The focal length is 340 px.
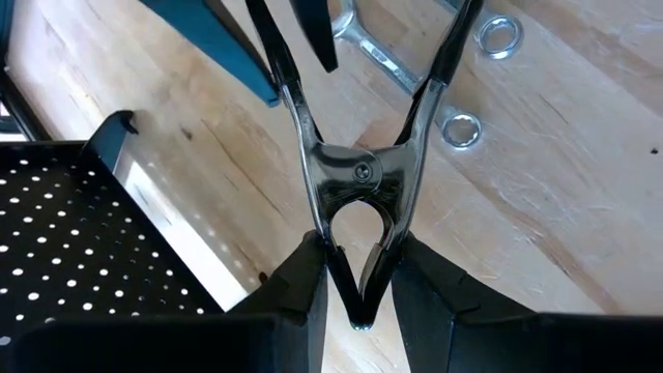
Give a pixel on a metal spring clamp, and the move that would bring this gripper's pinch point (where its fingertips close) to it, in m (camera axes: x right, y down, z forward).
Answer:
(356,177), offset (-0.004, -0.022, -0.014)

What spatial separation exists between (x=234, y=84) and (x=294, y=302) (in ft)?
0.89

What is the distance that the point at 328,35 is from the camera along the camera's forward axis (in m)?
0.10

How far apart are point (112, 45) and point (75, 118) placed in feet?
0.44

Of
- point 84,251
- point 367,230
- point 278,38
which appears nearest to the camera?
point 278,38

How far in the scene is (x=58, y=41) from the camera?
1.394ft

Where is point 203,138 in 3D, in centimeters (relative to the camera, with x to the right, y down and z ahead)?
(-12.7, -5.0, 32.7)

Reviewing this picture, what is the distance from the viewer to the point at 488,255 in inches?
8.51

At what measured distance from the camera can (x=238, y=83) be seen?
0.956 feet

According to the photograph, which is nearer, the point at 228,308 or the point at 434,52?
the point at 434,52

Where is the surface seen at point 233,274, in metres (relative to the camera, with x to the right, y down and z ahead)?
(-0.102, 0.086, 0.342)

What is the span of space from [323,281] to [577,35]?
0.625 feet

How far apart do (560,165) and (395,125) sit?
10.1cm

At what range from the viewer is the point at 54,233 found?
0.30m

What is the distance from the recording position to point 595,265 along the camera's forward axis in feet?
0.62

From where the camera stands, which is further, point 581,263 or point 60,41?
point 60,41

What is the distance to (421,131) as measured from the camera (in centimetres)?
9.5

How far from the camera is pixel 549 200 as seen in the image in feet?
0.64
